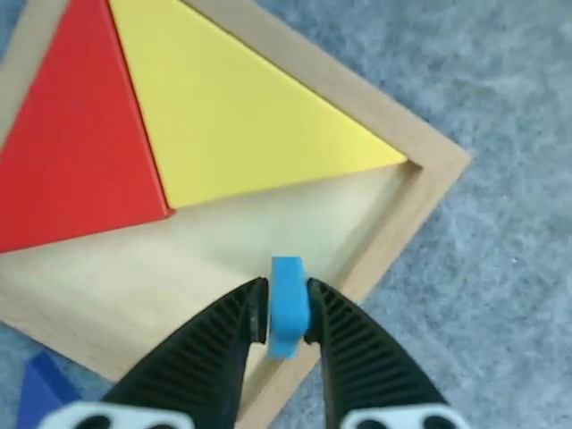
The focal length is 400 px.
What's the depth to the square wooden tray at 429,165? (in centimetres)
Around 11.2 centimetres
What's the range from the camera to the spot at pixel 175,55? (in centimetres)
Around 10.5 centimetres
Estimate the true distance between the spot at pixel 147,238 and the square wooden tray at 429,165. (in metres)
Around 0.087 metres
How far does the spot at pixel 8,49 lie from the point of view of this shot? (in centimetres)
Around 10.6 centimetres
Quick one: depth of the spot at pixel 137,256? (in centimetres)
Around 12.7 centimetres
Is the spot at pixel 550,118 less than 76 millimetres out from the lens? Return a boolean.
False
